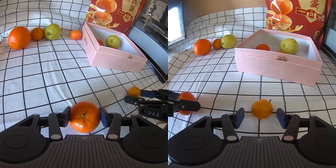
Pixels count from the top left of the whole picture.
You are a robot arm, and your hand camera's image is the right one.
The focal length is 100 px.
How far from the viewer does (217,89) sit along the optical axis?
0.219m

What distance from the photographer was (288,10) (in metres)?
0.261

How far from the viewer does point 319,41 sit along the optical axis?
311 millimetres

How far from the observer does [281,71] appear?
0.685 feet

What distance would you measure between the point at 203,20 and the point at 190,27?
9.0 cm

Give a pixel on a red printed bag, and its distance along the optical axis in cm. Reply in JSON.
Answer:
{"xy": [298, 14], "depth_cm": 25.8}

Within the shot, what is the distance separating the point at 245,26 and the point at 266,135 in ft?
1.459

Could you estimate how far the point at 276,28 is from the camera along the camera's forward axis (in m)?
0.334

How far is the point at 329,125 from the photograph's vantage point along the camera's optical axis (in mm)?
55

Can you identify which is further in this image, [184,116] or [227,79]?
[227,79]

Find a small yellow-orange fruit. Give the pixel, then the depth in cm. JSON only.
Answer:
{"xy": [262, 108], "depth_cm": 14.6}

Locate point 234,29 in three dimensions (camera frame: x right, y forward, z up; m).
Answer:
(-0.083, 0.386, 0.250)

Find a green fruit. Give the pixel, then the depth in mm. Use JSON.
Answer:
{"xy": [289, 46], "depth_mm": 267}

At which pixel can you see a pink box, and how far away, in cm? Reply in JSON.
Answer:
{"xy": [276, 67], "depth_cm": 20.6}

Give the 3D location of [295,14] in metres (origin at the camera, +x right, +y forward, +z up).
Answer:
(0.153, 0.263, 0.261)

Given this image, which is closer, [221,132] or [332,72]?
[221,132]

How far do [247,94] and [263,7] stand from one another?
41.1cm

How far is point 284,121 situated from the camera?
0.094 metres

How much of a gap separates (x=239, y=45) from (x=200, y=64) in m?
0.185

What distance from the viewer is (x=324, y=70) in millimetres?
245

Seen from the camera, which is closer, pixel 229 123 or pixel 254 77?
pixel 229 123
